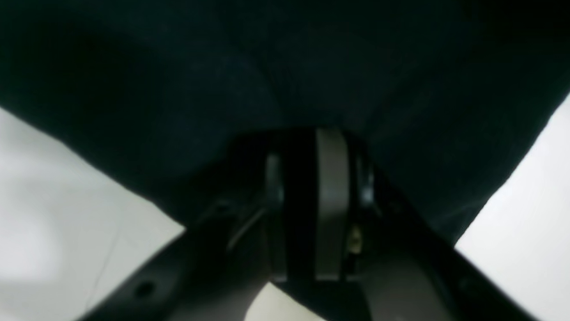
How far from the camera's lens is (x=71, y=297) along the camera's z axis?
0.421 feet

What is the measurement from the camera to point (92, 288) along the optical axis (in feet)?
0.420

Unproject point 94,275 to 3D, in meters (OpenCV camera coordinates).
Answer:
(-0.067, 0.041, 0.128)

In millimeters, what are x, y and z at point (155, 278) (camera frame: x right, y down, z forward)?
(-23, 21, 64)

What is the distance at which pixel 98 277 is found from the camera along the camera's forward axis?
12.8 centimetres

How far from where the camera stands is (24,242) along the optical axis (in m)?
0.127

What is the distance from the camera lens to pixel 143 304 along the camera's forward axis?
0.192ft

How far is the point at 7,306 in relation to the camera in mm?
128

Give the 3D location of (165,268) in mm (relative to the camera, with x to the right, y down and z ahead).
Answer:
(-22, 20, 66)

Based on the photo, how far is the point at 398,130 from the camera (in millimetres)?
122

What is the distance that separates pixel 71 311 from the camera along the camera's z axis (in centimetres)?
12.9

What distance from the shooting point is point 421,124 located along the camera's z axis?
4.79 inches
